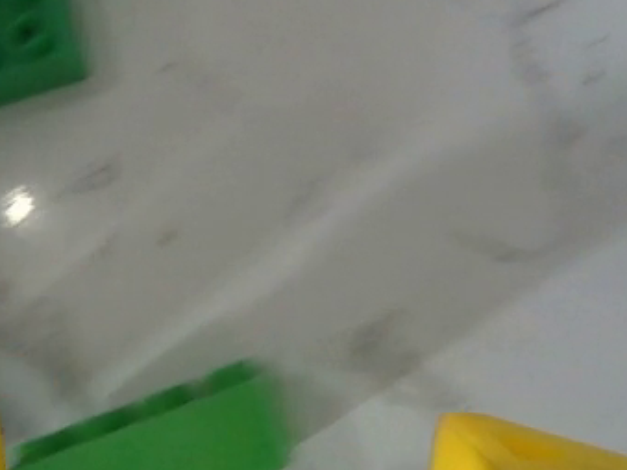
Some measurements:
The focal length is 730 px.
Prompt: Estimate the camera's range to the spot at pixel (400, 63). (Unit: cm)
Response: 19.5cm.

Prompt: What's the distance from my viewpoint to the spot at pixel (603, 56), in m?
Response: 0.192m.

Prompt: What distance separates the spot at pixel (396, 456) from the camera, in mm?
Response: 184mm.

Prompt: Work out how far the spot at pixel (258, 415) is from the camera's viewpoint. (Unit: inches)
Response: 6.1in.

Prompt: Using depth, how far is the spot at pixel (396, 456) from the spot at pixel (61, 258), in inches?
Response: 3.9in.

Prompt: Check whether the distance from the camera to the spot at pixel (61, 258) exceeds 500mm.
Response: No.

